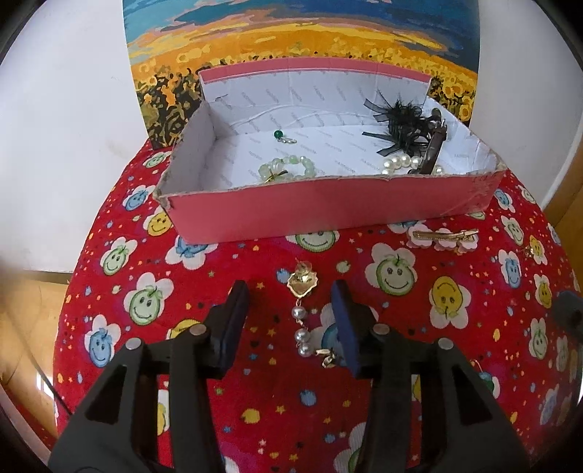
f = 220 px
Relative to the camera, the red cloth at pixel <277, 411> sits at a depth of 8.4 cm.
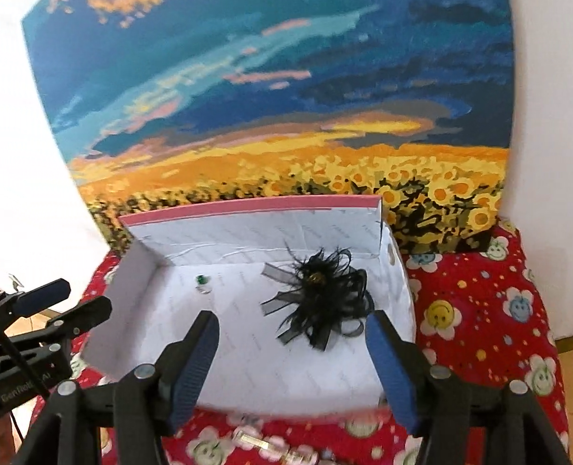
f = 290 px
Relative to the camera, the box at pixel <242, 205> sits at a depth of 25.0 cm.
